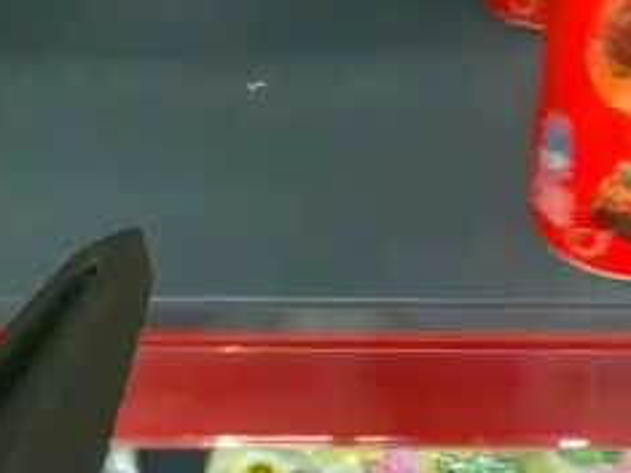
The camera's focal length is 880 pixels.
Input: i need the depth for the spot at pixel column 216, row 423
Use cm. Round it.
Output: ~27 centimetres
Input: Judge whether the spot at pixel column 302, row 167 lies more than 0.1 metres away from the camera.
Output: yes
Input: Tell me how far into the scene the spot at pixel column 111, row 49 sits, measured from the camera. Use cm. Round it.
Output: ~37 centimetres
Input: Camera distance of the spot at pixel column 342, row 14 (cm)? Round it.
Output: ~37 centimetres
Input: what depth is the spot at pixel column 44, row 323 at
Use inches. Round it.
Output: ~4 inches
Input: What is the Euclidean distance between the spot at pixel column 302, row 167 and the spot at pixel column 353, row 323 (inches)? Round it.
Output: ~3 inches
